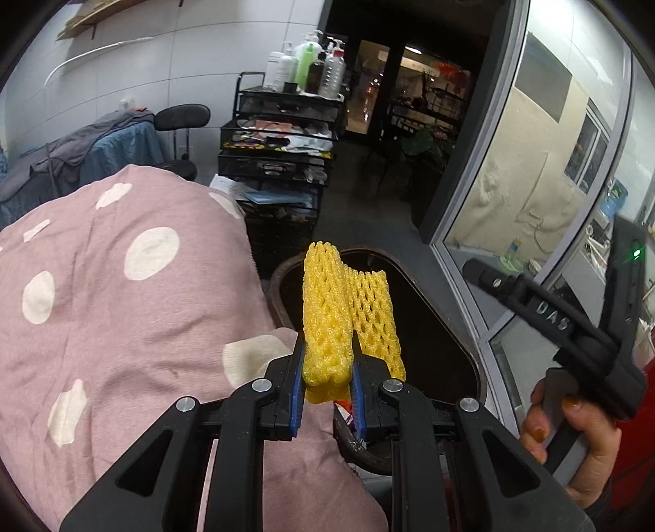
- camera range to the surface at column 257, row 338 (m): 0.19
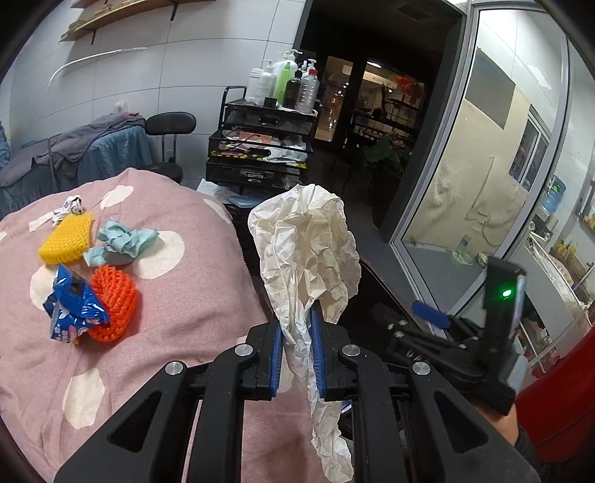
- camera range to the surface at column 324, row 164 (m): 3.30
